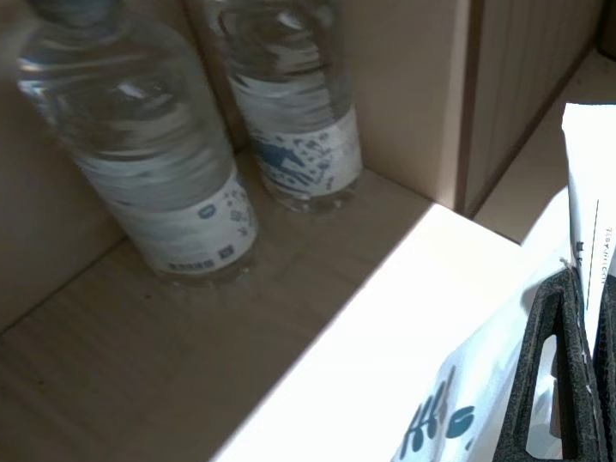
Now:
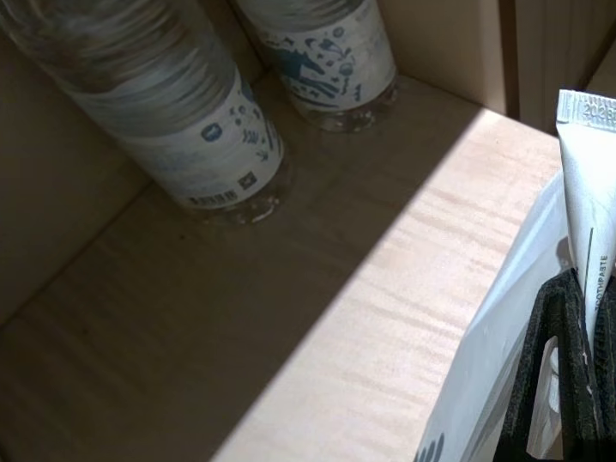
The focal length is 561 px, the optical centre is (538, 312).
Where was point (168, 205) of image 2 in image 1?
[135, 266]
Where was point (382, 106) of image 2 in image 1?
[347, 195]
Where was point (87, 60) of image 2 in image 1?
[122, 150]
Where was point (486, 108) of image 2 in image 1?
[437, 203]
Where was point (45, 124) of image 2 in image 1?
[39, 189]
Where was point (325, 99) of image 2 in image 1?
[300, 186]
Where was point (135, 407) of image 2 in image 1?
[93, 455]
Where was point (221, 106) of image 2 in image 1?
[219, 191]
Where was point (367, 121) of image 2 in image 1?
[333, 207]
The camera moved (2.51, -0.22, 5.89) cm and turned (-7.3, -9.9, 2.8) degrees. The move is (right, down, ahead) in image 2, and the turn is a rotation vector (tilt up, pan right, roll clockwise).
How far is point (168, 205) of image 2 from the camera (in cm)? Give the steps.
Same point in image 1: (135, 266)
Lens distortion: small
With the camera's turn undone = (135, 266) rotated by (7.3, 9.9, -2.8) degrees = (259, 217)
Parallax in x = 259 - 168 = 91 px
Pixels from centre = 259 - 538 = -279 px
Depth = (focal length * move right - pixels from centre * move ahead) / parallax = (561 * 2.51 - (-279) * 5.89) / 91 = (1408.11 - (-1643.31)) / 91 = 3051.42 / 91 = 33.5 cm
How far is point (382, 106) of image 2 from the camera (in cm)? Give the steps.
Same point in image 1: (347, 195)
Lens distortion: small
With the camera's turn undone = (347, 195) rotated by (7.3, 9.9, -2.8) degrees = (439, 132)
Parallax in x = 439 - 382 = 57 px
Pixels from centre = 439 - 538 = -99 px
Depth = (focal length * move right - pixels from centre * move ahead) / parallax = (561 * 2.51 - (-99) * 5.89) / 57 = (1408.11 - (-583.11)) / 57 = 1991.22 / 57 = 34.9 cm
